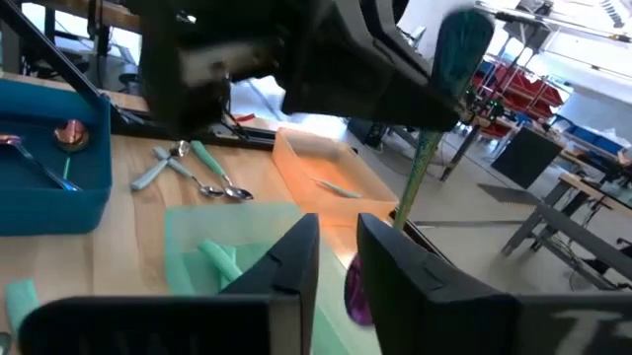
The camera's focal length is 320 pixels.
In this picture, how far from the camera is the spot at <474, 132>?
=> 3.60 meters
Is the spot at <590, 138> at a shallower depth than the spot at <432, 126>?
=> no
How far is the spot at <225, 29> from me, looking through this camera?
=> 0.13 meters
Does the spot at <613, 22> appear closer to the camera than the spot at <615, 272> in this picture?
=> no
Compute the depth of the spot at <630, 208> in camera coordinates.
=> 2.01 meters
